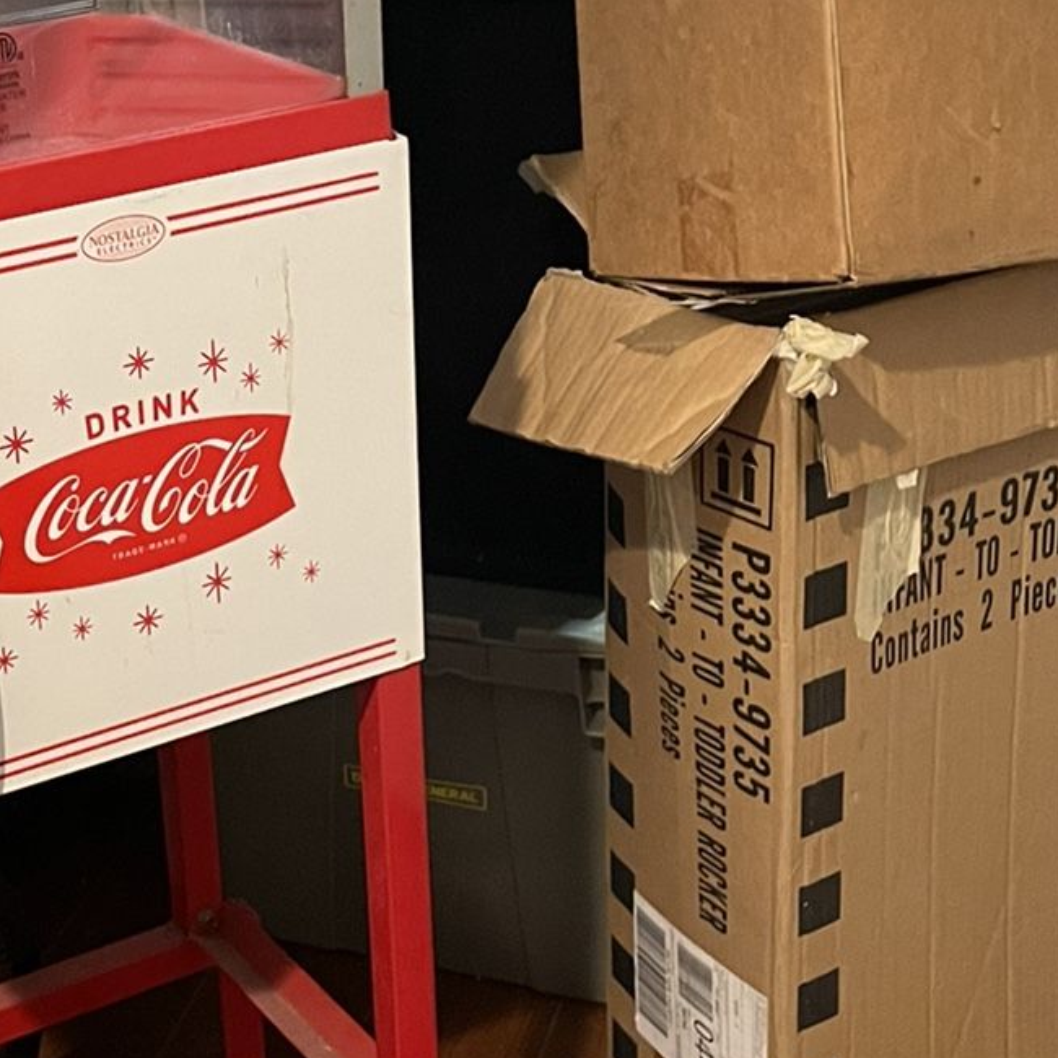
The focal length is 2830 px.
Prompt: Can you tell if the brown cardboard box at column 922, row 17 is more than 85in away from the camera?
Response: no

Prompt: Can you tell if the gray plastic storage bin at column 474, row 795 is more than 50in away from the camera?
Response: yes

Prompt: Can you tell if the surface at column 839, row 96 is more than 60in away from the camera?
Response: no

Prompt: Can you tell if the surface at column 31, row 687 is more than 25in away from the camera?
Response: yes

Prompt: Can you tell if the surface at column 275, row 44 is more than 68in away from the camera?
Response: no

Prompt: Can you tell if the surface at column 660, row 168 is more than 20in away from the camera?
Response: yes

